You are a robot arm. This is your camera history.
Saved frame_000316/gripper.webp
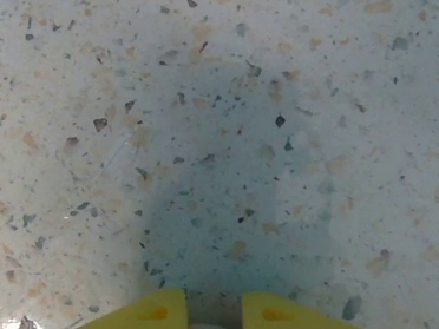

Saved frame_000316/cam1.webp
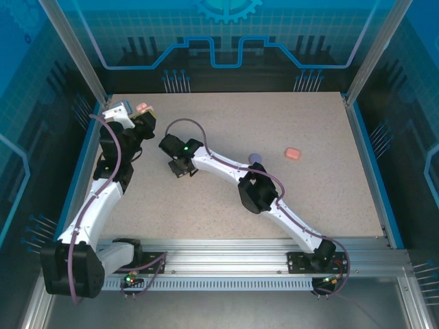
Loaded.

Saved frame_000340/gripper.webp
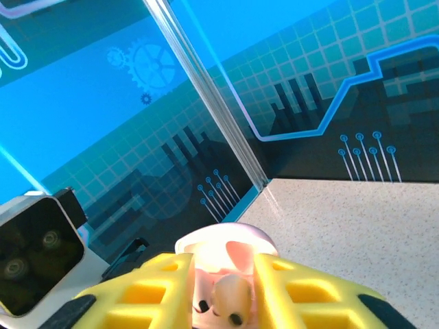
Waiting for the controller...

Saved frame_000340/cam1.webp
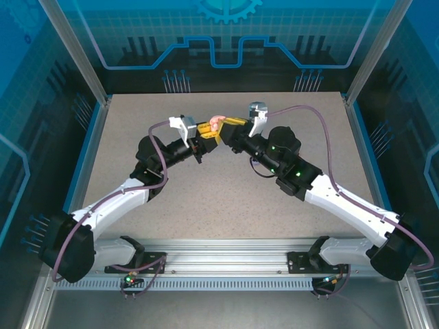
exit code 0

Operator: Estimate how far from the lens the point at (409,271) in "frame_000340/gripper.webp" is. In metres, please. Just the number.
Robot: 0.431
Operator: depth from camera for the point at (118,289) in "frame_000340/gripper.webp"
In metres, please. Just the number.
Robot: 0.067
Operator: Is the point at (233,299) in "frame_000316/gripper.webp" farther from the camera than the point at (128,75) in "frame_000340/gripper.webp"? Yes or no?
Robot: No.
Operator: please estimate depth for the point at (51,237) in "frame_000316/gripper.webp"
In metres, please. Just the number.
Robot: 0.096
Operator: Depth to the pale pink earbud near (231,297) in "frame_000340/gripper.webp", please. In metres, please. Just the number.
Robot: 0.094
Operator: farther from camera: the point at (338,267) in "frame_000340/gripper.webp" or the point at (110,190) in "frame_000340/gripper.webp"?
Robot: point at (110,190) in "frame_000340/gripper.webp"
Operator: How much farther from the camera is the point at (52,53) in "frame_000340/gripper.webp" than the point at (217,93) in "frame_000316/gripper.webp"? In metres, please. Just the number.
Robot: 0.496
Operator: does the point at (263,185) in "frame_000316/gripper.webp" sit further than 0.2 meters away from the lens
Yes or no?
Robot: No.
